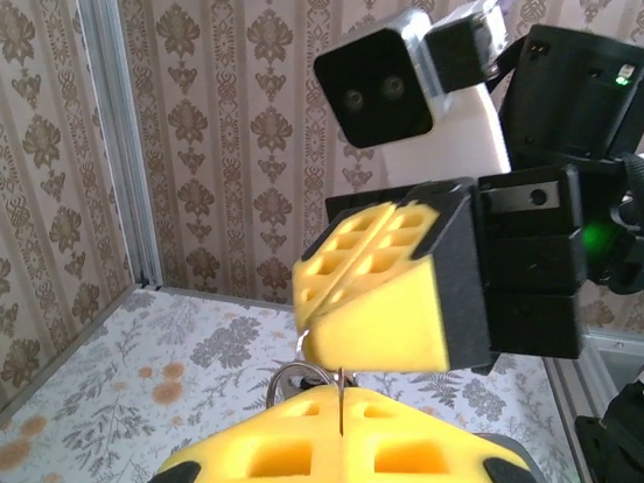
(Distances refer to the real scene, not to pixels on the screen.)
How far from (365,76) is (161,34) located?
62.9 centimetres

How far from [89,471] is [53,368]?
0.660 ft

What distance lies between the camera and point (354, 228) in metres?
0.164

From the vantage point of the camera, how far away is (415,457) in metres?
0.072

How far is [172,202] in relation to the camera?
823 mm

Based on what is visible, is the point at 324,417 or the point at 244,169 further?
the point at 244,169

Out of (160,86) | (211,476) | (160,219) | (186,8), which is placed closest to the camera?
(211,476)

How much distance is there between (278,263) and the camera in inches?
33.05

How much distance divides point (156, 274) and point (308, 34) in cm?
53.4

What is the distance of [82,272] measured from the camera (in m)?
0.739

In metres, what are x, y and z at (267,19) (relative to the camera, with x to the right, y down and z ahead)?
(-0.077, -0.316, 0.645)

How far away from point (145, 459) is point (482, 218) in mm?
527

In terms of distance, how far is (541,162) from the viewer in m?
0.213

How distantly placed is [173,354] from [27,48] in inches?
17.89

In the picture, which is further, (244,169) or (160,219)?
(160,219)

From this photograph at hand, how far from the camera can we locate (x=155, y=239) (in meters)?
0.867

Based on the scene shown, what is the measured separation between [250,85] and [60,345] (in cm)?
49.8

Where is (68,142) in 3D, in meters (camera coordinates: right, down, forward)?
(-0.372, -0.145, 0.672)

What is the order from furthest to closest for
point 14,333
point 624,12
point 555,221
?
point 14,333, point 624,12, point 555,221

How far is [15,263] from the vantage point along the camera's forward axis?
23.90 inches

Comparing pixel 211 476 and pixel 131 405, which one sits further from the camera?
pixel 131 405

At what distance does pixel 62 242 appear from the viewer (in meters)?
0.687

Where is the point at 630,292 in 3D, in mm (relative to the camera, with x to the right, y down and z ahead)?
(170, 28, 244)
